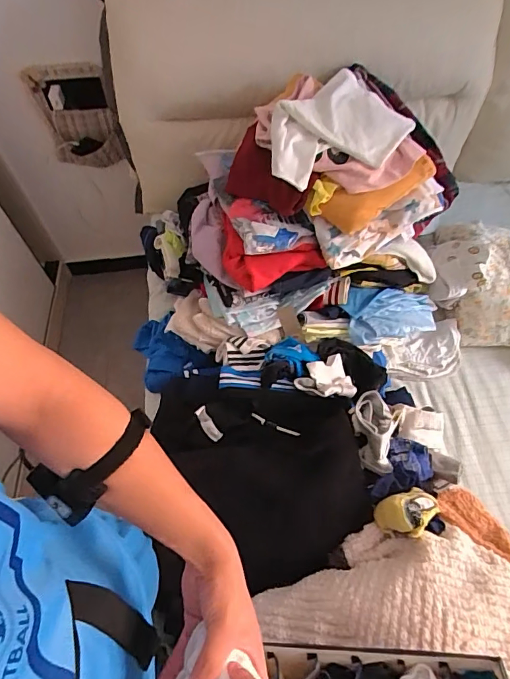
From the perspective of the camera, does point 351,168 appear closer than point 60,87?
Yes

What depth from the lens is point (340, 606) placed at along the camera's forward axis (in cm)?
63.1

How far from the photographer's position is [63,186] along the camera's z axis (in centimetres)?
155.8

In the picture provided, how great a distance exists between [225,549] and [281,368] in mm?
492

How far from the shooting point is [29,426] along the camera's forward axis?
362 millimetres

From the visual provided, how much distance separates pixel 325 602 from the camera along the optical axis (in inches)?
25.25

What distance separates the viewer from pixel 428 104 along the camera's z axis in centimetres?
112.1

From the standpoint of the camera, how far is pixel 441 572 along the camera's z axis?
64.0cm

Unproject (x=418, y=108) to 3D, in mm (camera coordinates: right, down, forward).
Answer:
(418, -594, 1124)

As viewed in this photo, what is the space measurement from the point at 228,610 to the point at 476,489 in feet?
2.256

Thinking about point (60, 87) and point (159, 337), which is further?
point (60, 87)

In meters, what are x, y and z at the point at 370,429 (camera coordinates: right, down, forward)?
(0.198, 0.155, 0.751)

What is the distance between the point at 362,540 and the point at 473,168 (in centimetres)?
109.5

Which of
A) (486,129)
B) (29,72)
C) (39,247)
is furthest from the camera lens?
(39,247)

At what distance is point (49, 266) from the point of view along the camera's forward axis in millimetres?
1896

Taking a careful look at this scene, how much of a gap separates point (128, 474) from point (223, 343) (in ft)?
1.903

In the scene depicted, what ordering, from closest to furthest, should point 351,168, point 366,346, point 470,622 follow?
point 470,622, point 351,168, point 366,346

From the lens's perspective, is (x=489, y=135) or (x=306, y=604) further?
(x=489, y=135)

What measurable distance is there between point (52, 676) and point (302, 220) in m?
0.861

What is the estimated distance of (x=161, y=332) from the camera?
1065 mm

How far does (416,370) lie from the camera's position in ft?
3.366

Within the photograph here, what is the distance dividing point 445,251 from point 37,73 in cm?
126.2

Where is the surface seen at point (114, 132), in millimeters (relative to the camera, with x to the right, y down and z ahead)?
(-430, -637, 1347)
